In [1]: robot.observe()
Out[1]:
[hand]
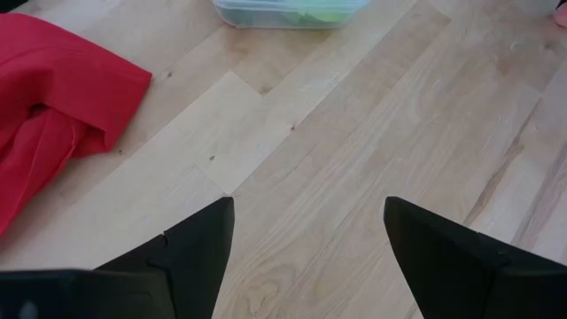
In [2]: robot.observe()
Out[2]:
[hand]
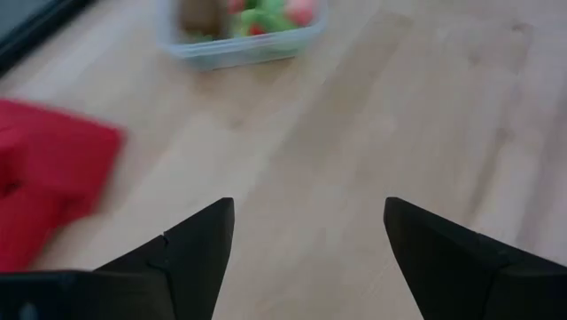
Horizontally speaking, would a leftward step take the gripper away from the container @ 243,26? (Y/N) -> N
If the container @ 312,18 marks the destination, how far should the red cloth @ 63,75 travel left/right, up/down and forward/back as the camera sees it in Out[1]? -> right: 20.6 cm, up: 8.4 cm, forward: 7.5 cm
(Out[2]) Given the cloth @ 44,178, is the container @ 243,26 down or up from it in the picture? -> up
